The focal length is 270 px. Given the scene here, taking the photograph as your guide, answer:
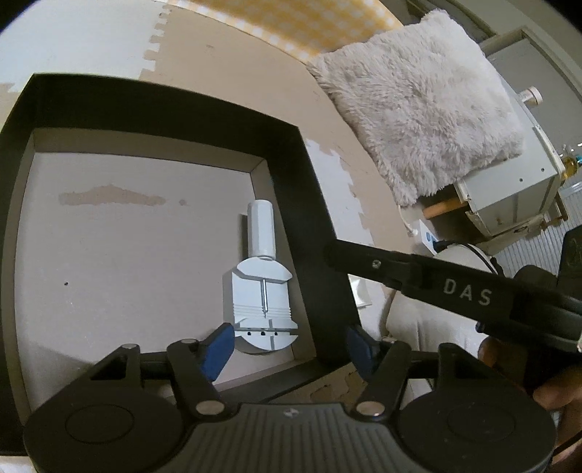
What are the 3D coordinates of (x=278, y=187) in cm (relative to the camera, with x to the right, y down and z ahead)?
(-0.9, -6.3, 21.2)

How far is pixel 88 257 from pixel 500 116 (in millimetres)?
625

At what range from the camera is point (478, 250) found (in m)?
0.452

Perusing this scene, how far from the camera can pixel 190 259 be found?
17.5cm

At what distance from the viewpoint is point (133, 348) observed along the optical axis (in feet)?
0.287

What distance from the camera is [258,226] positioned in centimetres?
19.1

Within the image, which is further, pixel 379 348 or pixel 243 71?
pixel 243 71

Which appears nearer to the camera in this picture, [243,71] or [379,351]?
[379,351]

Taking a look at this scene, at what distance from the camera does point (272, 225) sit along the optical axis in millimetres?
196

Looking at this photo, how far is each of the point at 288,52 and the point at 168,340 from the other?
55.9 centimetres

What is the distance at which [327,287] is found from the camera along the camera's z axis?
17.8cm

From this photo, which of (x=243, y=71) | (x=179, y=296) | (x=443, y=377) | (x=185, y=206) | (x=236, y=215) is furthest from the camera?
(x=243, y=71)

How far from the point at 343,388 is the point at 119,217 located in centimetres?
23.0

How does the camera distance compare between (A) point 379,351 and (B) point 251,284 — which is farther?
(B) point 251,284

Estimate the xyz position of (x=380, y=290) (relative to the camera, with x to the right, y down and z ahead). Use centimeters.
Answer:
(11.4, 3.2, 32.8)

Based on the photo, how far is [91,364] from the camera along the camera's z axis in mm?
112

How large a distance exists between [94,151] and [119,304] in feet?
0.363

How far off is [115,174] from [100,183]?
0.043ft

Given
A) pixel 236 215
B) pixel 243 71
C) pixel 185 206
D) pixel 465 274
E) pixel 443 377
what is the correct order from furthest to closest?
pixel 243 71
pixel 236 215
pixel 185 206
pixel 465 274
pixel 443 377

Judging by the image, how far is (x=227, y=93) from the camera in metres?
0.266

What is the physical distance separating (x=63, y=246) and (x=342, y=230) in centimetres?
27.7

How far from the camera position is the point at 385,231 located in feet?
1.296

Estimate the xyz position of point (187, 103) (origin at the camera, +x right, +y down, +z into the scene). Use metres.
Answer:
(-0.066, -0.104, 0.142)
